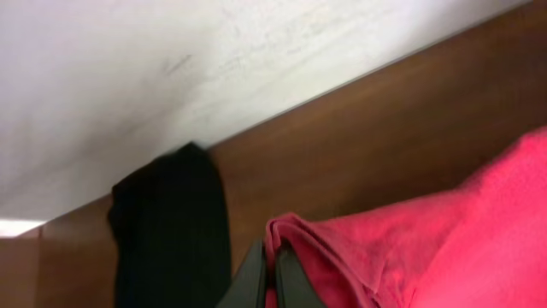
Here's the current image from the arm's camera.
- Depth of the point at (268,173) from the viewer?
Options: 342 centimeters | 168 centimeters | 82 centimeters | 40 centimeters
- 40 centimeters
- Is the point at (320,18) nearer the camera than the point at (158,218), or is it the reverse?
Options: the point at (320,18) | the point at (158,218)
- the point at (320,18)
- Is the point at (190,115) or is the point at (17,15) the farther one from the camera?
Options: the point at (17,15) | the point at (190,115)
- the point at (190,115)
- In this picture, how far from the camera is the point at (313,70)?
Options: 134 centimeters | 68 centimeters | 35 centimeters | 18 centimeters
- 35 centimeters
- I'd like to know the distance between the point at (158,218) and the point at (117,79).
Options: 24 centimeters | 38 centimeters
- 24 centimeters
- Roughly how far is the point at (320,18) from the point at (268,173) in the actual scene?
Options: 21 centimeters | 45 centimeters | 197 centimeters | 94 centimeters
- 21 centimeters
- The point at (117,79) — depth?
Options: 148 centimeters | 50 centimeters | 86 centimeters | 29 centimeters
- 29 centimeters
